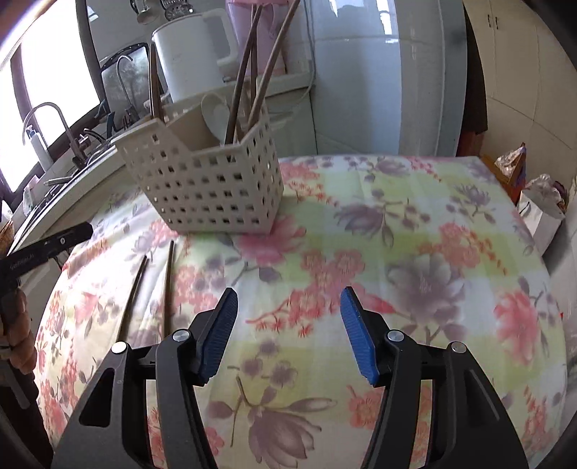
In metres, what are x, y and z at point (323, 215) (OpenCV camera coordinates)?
(0.037, -0.026, 0.242)

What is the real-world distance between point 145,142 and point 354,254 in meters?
0.22

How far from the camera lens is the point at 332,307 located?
0.17 meters

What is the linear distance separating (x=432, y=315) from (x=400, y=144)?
390mm

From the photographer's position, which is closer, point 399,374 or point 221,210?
point 399,374

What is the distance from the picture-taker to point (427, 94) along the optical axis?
0.35 m

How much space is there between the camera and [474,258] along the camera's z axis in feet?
0.55

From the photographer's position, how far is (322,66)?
446mm

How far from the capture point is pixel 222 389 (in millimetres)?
138

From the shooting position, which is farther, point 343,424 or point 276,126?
point 276,126

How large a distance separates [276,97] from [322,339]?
0.57 metres

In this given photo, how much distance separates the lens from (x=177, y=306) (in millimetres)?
195

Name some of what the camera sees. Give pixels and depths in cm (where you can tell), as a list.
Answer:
- bench (414, 224): 21.1 cm
- kettle (190, 54)

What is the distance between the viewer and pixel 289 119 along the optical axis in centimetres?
58.3

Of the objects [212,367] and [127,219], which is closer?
[212,367]

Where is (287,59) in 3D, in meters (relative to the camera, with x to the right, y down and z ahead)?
(-0.007, -0.550, 0.522)

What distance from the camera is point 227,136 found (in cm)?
19.4

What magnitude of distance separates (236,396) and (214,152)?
0.617ft
